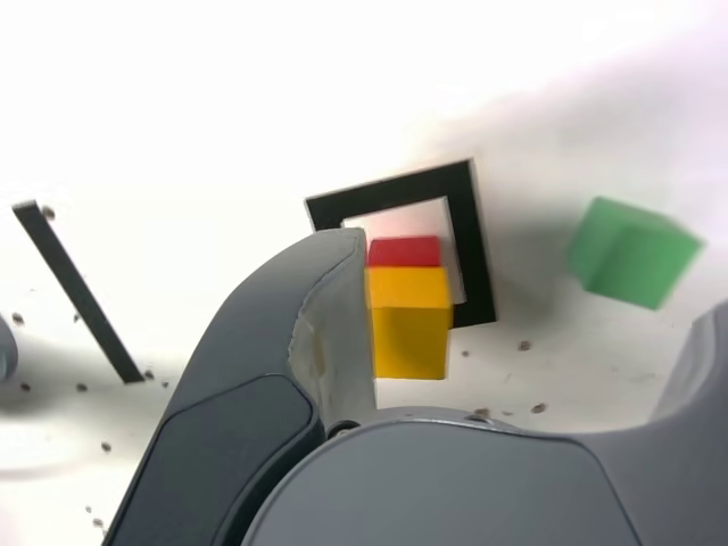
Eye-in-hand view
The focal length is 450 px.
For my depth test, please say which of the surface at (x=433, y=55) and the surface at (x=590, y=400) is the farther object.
the surface at (x=590, y=400)
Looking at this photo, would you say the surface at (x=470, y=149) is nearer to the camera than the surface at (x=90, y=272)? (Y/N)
Y
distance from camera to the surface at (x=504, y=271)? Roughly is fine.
27 cm
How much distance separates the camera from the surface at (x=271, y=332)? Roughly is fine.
8 cm
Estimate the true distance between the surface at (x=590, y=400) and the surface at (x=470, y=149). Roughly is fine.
20 cm
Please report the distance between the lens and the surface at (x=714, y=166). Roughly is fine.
23 cm
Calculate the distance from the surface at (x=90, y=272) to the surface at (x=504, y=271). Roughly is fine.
27 cm
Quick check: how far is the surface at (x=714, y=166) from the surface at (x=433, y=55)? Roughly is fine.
16 cm
